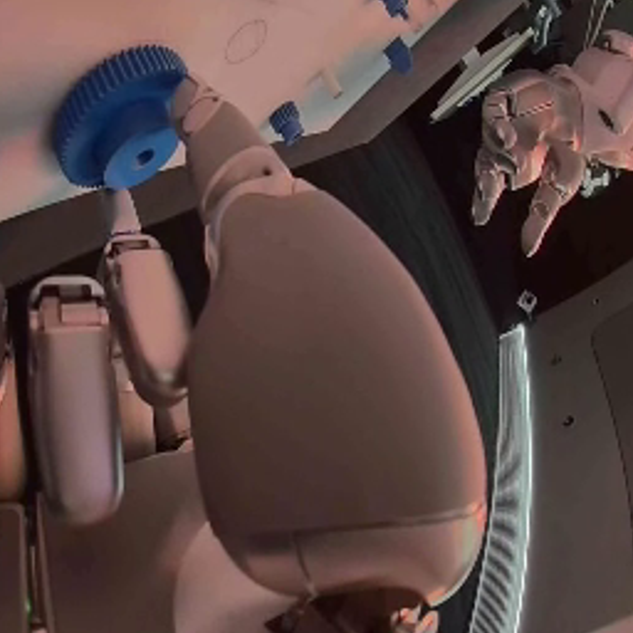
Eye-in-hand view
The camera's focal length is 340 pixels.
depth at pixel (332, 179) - 44.3 in
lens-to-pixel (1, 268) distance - 5.1 in
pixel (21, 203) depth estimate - 4.0 in
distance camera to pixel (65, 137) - 3.2 in
